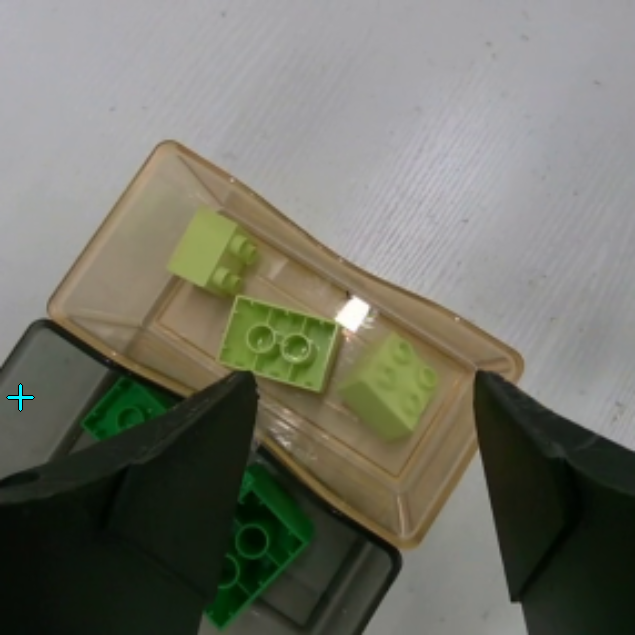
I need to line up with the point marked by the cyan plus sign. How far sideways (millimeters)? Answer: Approximately 132 millimetres to the left.
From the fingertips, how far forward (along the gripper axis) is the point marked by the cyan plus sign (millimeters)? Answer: About 21 millimetres, forward only.
